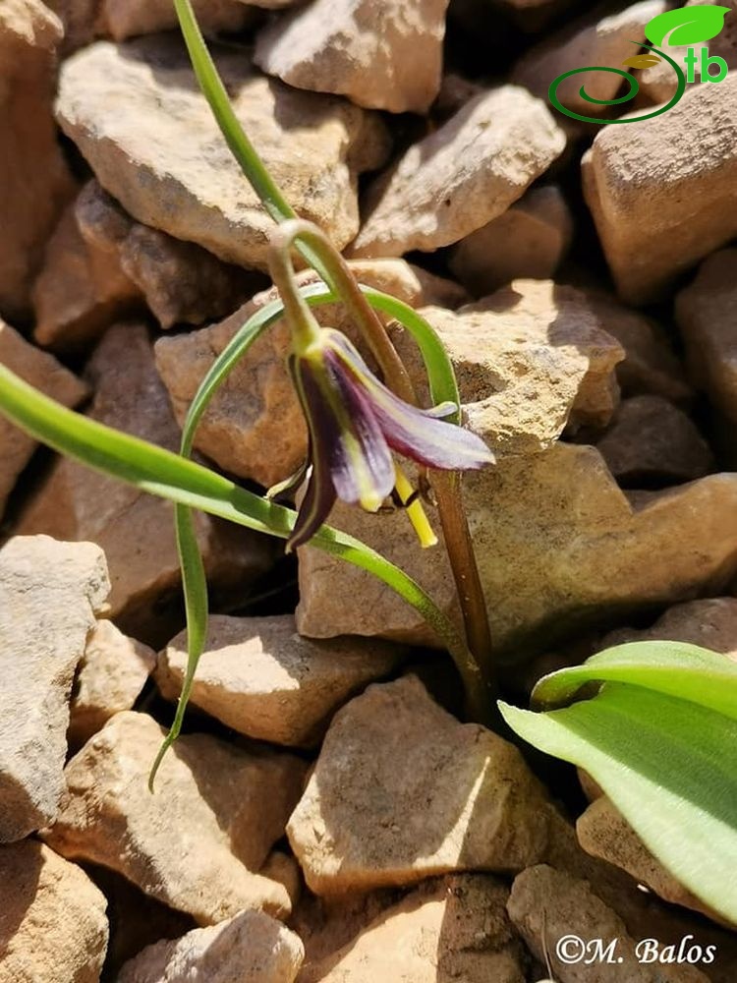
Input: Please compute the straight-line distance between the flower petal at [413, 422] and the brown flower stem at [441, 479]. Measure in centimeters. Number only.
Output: 4.0
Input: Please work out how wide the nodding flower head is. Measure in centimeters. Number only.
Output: 2.8
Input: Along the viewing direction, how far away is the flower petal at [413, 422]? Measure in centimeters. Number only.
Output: 22.0
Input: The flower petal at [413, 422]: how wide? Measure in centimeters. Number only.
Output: 0.8
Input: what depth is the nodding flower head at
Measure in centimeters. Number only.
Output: 21.5
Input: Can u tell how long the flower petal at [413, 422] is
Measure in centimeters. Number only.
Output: 2.8
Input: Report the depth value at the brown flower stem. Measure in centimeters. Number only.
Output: 25.9
